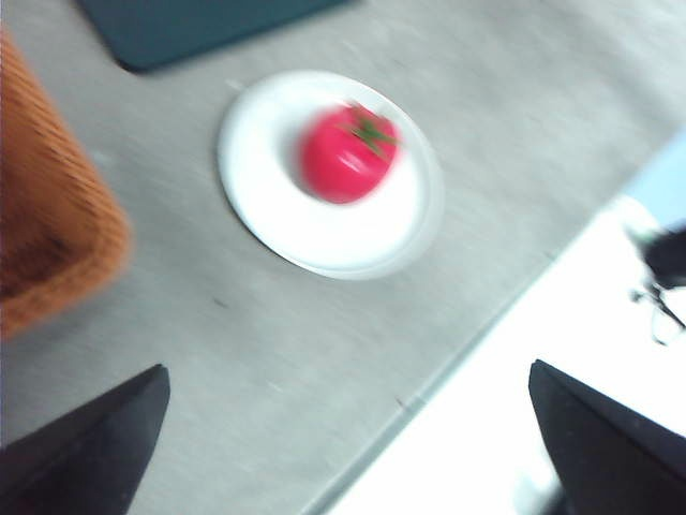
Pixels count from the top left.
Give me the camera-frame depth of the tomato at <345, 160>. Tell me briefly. It's 36.7 cm away.
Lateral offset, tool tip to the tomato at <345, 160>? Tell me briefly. 0.5 cm left, more or less.
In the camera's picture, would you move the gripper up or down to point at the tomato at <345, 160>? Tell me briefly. In the picture, up.
